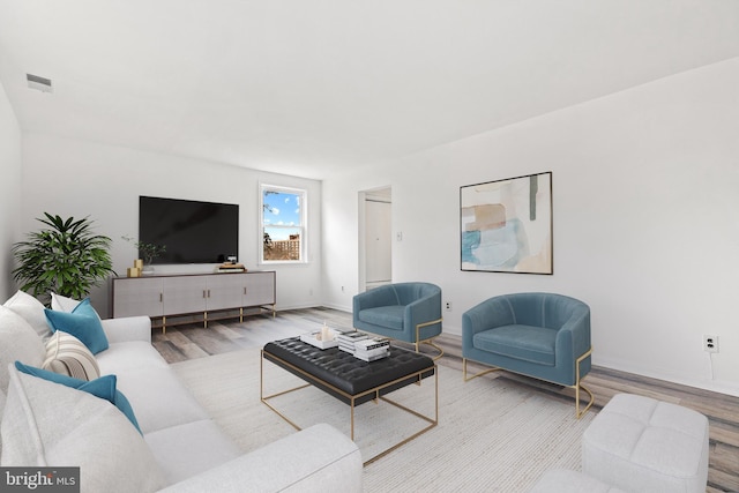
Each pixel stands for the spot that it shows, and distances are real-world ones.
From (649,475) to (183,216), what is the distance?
572cm

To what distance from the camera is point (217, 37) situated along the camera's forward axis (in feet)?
7.88

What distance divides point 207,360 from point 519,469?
3.03 metres

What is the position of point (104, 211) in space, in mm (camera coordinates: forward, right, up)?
(4723, -3574, 467)

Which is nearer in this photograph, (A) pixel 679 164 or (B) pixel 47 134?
(A) pixel 679 164

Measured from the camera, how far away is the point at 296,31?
2350 millimetres

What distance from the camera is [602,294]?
3395mm

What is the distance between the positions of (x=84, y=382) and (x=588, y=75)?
3.78 m

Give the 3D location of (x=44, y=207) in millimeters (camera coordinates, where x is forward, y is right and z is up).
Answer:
(4328, -4017, 485)

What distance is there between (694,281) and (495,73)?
2379 millimetres

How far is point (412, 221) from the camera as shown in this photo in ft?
17.1

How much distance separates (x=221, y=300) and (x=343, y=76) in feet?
12.4

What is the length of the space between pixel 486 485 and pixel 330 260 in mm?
5296

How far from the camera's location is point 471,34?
2389mm

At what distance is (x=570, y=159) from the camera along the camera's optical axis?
11.8 feet

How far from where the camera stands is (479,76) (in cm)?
295

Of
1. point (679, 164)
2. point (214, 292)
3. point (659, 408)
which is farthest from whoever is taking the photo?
point (214, 292)

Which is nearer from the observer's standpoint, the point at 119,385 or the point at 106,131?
the point at 119,385

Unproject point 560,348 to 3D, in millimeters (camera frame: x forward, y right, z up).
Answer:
(2447, 1335, -710)

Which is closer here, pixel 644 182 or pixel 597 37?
pixel 597 37

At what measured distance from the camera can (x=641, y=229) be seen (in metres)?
3.15

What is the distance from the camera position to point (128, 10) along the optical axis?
213 cm

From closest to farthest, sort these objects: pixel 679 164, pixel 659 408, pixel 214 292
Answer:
pixel 659 408, pixel 679 164, pixel 214 292
